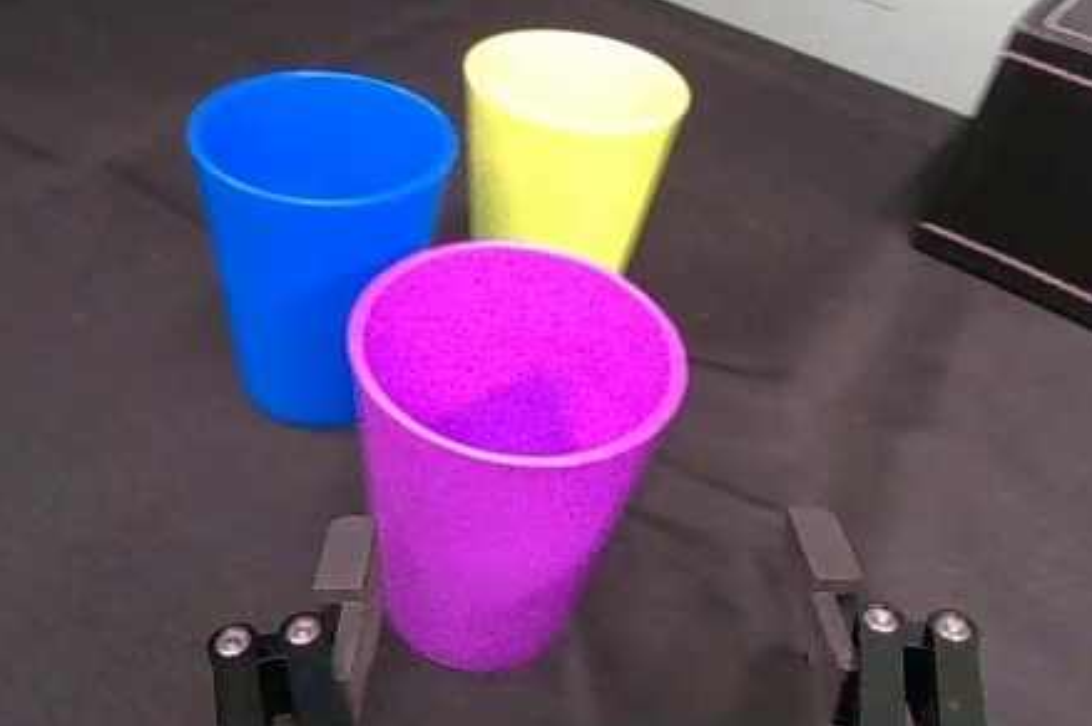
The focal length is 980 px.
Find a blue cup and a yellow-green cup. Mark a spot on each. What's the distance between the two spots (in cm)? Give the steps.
Blue cup: at (324, 162), depth ≈ 27.6 cm
Yellow-green cup: at (555, 172), depth ≈ 26.4 cm
Offset in the image plane ≈ 6.5 cm
Depth offset = 27.6 - 26.4 = 1.2 cm
Distance = sqrt(offset in the image plane^2 + depth offset^2) = sqrt(6.5^2 + 1.2^2) = 6.6 cm
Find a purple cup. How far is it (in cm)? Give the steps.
Location: (518, 371)
Edges: (503, 245), (555, 634)
Apparent size = sqrt((555 - 503)^2 + (634 - 245)^2) = 392 px
Actual size ≈ 8.7 cm
Distance = focal length * actual size / apparent size = 980 * 8.7 / 392 = 21.8 cm
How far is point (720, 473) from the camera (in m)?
0.280
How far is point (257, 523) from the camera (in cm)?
24.4
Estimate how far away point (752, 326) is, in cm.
33.7
